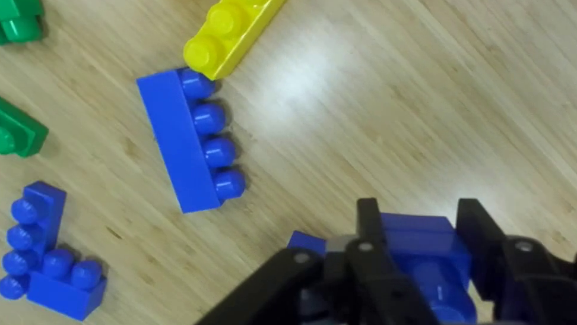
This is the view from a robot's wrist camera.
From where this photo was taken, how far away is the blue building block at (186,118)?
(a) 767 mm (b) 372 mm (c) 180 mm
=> (b) 372 mm
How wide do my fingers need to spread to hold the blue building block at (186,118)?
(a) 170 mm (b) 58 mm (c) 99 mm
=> (b) 58 mm
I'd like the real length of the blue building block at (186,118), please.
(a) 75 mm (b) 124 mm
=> (b) 124 mm
